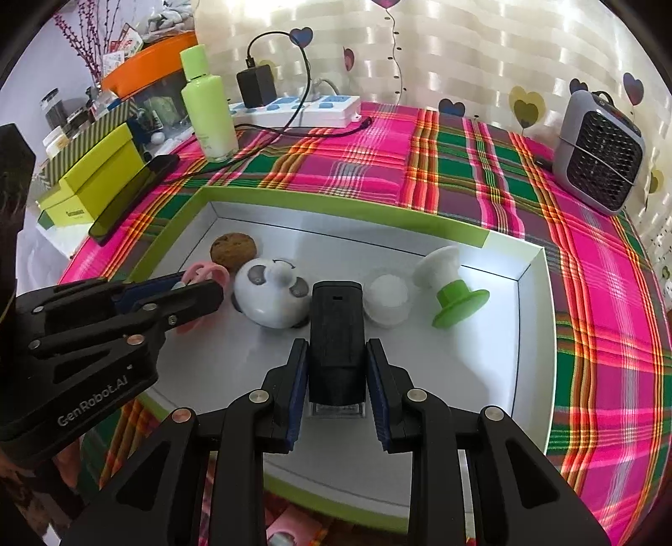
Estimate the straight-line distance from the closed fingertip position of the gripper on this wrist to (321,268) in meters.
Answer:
0.056

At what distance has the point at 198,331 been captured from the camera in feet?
0.472

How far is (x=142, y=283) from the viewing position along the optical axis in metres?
0.115

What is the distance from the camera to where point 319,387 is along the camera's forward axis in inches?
4.02

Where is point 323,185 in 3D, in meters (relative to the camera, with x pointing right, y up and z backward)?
(-0.009, 0.083, -0.211)

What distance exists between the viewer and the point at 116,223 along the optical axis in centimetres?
22.4

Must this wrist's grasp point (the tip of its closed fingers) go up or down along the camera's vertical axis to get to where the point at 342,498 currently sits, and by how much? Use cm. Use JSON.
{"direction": "down", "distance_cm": 6.3}

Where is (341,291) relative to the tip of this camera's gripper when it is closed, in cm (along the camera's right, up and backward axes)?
(0.3, 3.2, 0.2)

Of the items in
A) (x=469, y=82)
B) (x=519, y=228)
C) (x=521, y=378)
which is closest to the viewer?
(x=521, y=378)

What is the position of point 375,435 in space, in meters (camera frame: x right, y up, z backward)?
(0.020, -0.072, -0.106)

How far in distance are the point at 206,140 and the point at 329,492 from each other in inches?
13.22

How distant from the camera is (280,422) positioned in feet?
0.229

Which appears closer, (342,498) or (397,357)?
(342,498)

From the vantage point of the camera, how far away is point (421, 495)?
41 mm

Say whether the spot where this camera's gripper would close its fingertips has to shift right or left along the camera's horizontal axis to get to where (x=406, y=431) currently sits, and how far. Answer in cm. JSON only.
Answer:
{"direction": "right", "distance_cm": 2.1}

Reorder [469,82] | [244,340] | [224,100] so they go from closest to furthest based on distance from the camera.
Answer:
[244,340] < [224,100] < [469,82]

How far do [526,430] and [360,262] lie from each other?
0.135 metres

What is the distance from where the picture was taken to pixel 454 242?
138 millimetres

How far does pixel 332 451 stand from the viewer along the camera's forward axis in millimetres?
103

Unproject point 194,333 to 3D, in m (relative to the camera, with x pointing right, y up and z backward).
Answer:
(-0.087, -0.032, -0.143)

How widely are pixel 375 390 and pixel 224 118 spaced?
0.304 metres

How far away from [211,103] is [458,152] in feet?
0.914

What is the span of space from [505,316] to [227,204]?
20.8 cm

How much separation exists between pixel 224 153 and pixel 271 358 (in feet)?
0.837

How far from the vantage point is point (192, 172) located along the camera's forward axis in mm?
264

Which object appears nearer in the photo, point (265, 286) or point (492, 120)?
point (265, 286)

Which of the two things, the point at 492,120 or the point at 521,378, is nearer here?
the point at 521,378
